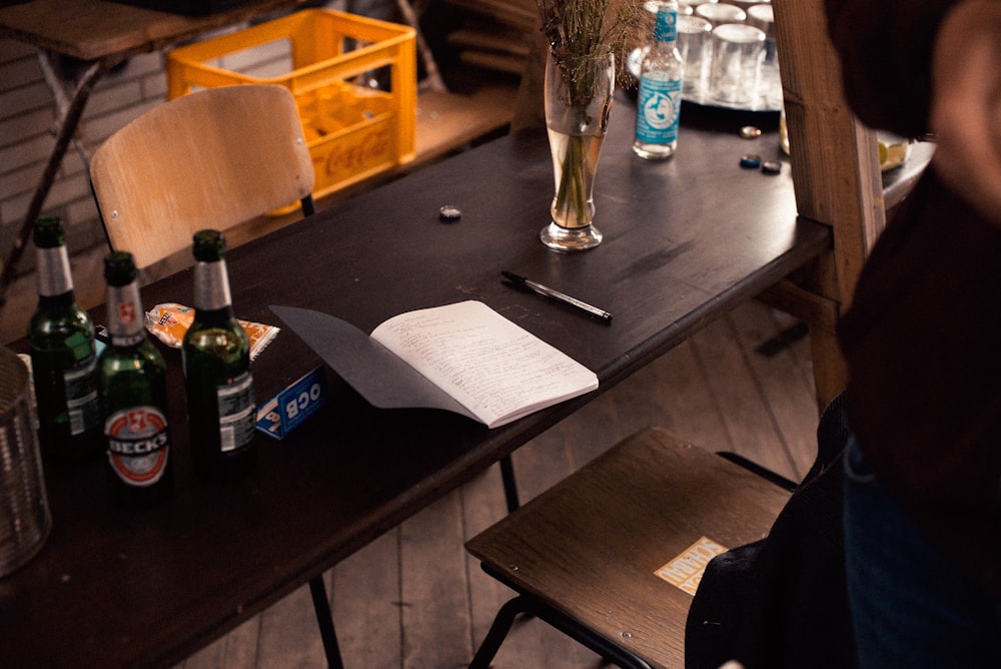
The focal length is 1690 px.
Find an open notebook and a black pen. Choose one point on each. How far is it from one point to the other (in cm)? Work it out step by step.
Open notebook: at (444, 361), depth ≈ 151.1 cm
Black pen: at (556, 295), depth ≈ 164.2 cm
Difference in the image plane ≈ 12.0 cm
Depth difference = 164.2 − 151.1 = 13.1 cm
Straight-line distance = √(difference in the image plane² + depth difference²) = √(12.0² + 13.1²) = 17.8 cm
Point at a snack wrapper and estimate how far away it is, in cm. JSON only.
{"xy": [183, 318], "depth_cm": 157.6}
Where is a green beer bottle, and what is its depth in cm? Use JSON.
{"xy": [132, 396], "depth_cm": 129.0}
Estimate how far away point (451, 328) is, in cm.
156.6
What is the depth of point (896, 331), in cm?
120.6
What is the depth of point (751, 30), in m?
2.069
